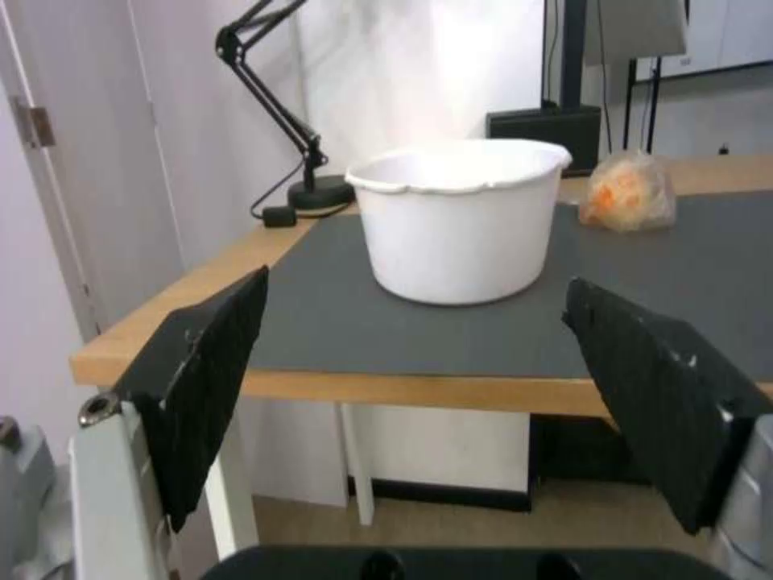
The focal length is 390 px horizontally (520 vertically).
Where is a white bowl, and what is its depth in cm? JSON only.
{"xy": [457, 212], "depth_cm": 34.6}
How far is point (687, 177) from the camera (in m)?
0.66
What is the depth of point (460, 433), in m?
1.14
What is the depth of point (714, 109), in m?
2.60
